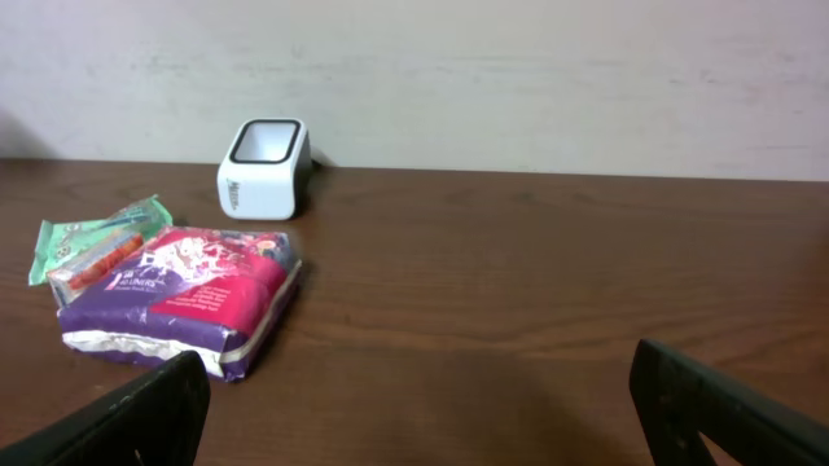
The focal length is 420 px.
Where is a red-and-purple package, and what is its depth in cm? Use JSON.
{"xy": [194, 295], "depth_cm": 28.8}
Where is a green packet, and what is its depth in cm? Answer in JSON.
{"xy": [65, 238], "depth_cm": 39.4}
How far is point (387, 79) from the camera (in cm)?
54.9
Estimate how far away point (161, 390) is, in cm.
7.8
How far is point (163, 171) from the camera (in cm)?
61.5
